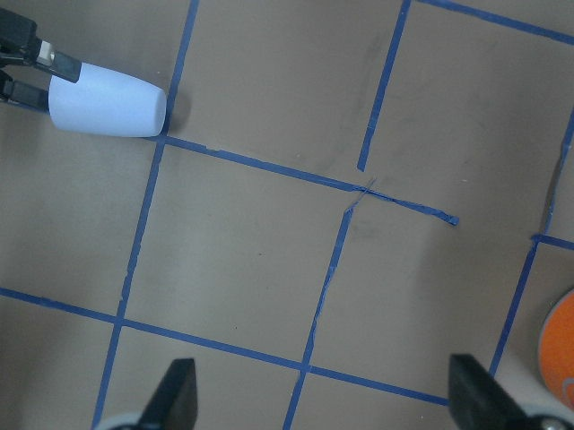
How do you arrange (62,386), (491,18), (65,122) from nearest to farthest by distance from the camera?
(65,122)
(491,18)
(62,386)

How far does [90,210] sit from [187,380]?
1.451 ft

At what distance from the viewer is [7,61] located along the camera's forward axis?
0.351m

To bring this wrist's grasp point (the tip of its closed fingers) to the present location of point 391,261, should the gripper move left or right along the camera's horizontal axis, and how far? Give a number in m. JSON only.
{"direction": "right", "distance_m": 0.118}

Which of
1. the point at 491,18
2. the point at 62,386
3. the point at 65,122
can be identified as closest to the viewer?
the point at 65,122

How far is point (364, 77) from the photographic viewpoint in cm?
50.3

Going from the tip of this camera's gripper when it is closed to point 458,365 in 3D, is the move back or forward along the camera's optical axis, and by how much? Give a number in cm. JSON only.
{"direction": "back", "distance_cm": 2.3}

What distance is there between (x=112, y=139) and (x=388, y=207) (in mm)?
350

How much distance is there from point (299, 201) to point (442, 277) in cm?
20.6

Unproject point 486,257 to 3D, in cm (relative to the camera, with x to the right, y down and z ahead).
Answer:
(25.0, 5.2, 52.5)

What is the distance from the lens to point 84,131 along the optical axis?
46.3 centimetres

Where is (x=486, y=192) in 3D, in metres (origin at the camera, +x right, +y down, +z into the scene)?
(0.247, -0.030, 0.517)

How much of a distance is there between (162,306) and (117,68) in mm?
299

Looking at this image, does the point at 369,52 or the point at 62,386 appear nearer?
the point at 369,52

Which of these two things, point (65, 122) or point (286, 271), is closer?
point (65, 122)

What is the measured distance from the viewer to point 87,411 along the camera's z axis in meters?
0.542

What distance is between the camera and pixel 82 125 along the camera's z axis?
45.1 centimetres

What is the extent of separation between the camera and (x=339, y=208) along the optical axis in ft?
1.699

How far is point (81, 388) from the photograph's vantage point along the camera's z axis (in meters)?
0.539

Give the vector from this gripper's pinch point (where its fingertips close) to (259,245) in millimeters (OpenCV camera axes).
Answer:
(-48, -22, 361)

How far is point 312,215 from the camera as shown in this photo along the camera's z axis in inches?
20.41

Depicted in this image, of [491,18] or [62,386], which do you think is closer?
[491,18]

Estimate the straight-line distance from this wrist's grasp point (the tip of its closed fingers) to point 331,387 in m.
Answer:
0.416

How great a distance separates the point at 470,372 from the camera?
0.130m

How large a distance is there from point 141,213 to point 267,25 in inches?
10.85

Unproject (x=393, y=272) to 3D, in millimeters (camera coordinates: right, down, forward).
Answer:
(133, 71, 526)

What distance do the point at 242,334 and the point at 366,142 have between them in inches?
11.32
